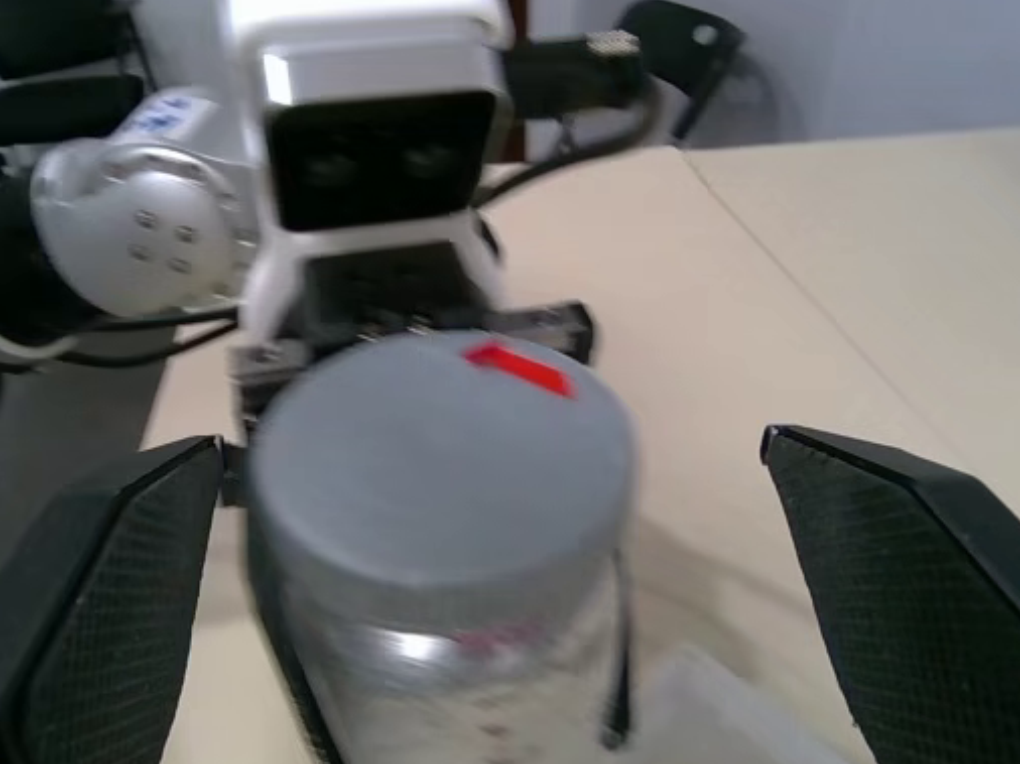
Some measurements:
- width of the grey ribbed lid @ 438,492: 0.047 metres
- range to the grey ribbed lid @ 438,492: 0.096 metres
